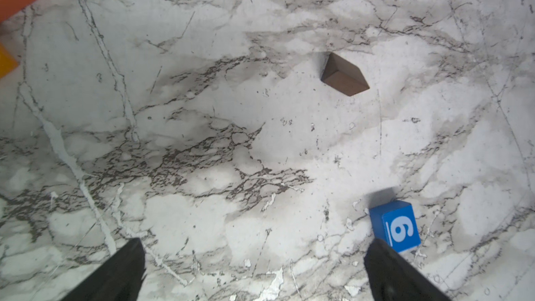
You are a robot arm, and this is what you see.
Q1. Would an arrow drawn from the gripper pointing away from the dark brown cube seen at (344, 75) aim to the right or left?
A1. Left

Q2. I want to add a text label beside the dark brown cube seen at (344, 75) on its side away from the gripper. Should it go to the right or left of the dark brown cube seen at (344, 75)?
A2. Right

